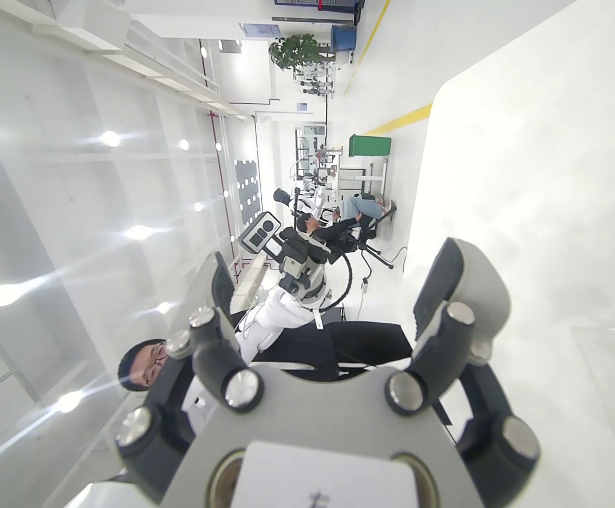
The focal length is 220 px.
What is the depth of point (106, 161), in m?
3.483
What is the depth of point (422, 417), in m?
0.052
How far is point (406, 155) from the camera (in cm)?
210.3
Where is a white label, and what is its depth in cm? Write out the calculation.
Position in the image: (278, 475)
Endpoints: (239, 474), (412, 474)
Apparent size = 412 - 239 = 173 px
True size ~ 3.5 cm
Depth = focal length * true size / apparent size = 220 * 3.5 / 173 = 4.5 cm
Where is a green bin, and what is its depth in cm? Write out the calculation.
Position in the image: (362, 145)
Endpoints: (349, 145), (390, 145)
Apparent size = 390 - 349 = 41 px
True size ~ 47.5 cm
Depth = focal length * true size / apparent size = 220 * 47.5 / 41 = 254.9 cm
